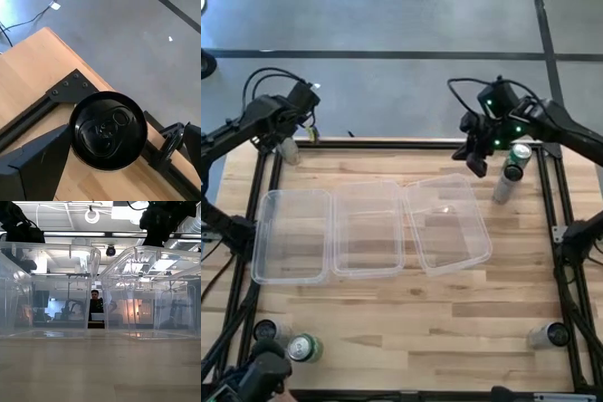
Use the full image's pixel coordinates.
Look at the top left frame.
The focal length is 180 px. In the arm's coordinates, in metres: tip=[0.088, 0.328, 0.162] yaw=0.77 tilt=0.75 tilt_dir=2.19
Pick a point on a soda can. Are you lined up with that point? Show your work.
Soda can: at (108, 130)
Spot straight below the gripper: (127, 137)
Offset right in the picture ≈ -0.013 m
Offset up in the picture ≈ 0.004 m
Picture right, in the arm's axes = (cos(yaw), sin(yaw)) = (cos(0.77), sin(0.77)) = (0.718, 0.696)
Picture up, in the arm's axes = (-sin(yaw), cos(yaw)) = (-0.696, 0.718)
Move = offset right · picture right + offset up · picture up = -0.013 · (0.718, 0.696) + 0.004 · (-0.696, 0.718) = (-0.012, -0.006) m
Goal = tip + move = (0.088, 0.328) + (-0.012, -0.006) = (0.076, 0.322) m
Length of the move = √((-0.012)² + (-0.006)²) = 0.013 m
Lined up (within 0.02 m)? 0.013 < 0.02, so yes
